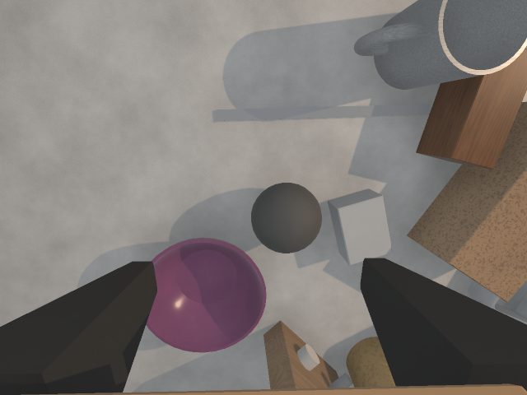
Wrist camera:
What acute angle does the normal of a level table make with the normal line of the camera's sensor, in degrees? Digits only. 15
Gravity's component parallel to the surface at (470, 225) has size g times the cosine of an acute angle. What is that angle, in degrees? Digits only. 0
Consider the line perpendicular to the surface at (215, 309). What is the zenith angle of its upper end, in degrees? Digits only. 40
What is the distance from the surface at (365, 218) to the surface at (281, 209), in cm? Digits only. 9
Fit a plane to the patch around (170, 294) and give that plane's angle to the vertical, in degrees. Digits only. 45
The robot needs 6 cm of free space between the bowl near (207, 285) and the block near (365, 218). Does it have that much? yep
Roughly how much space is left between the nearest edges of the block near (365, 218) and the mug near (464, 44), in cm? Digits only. 10
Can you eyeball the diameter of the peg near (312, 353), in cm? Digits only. 2
